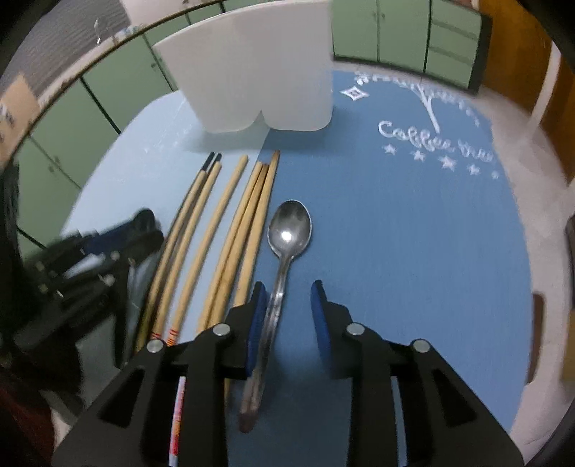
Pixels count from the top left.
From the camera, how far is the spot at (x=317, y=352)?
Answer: 4.4 inches
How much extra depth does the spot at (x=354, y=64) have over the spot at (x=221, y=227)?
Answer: 44.2 inches
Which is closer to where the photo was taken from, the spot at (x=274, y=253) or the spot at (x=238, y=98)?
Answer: the spot at (x=274, y=253)
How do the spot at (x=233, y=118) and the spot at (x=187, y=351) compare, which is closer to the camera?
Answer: the spot at (x=187, y=351)
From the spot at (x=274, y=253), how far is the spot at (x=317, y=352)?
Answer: 2.7 inches
